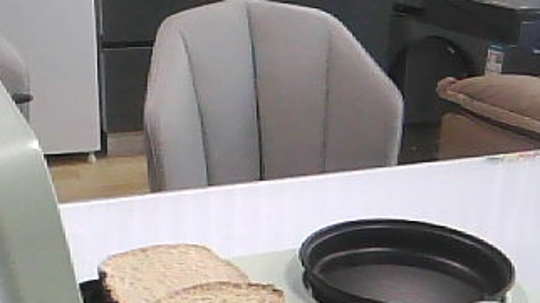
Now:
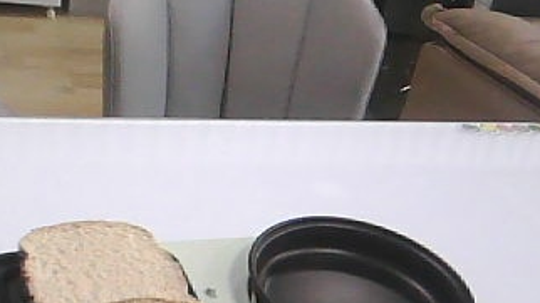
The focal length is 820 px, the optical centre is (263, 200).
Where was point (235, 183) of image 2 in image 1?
[281, 224]
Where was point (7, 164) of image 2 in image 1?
[76, 234]
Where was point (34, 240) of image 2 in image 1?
[110, 263]
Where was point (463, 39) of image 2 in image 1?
[479, 103]
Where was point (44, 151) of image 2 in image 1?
[107, 221]
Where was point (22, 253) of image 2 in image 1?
[102, 274]
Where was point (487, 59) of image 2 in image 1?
[505, 116]
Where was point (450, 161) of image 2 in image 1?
[479, 186]
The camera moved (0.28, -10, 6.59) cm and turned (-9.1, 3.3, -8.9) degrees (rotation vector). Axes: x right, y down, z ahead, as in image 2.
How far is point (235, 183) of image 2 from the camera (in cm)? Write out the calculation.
In image 1: (281, 224)
Lens distortion: small
Corrected for the turn = (281, 224) rotated by (9.1, -3.3, 8.9) degrees = (240, 92)
Shift in y = 92 - 183 = -91 px
Pixels from centre = 92 - 200 = -108 px
Depth = (focal length * move down - pixels from centre * move ahead) / shift = (820 * (-10) - (-108) * 6.59) / (-91) = (-8200 - (-711.72)) / (-91) = -7488.28 / (-91) = 82.3 cm
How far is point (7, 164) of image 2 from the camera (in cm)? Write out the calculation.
In image 1: (76, 234)
Lens distortion: small
Corrected for the turn = (76, 234) rotated by (9.1, -3.3, 8.9) degrees = (31, 69)
Shift in y = 69 - 164 = -95 px
Pixels from centre = 69 - 200 = -131 px
Depth = (focal length * move down - pixels from centre * move ahead) / shift = (820 * (-10) - (-131) * 6.59) / (-95) = (-8200 - (-863.29)) / (-95) = -7336.71 / (-95) = 77.2 cm
